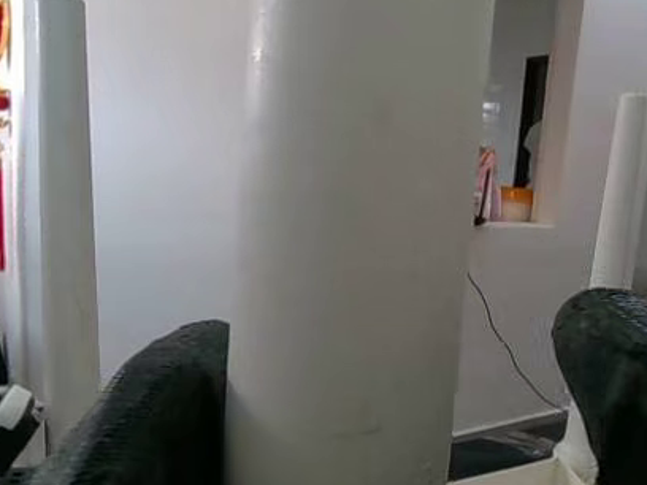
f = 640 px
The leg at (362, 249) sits 7.1 centimeters from the camera.
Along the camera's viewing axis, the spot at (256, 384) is 7.4 centimeters out.
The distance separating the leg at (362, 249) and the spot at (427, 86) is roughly 1.9 centimeters.
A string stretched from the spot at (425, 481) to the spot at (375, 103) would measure 4.5 centimeters.
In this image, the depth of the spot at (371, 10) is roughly 6.9 centimeters.
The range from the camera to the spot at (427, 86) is 7.1 centimeters.
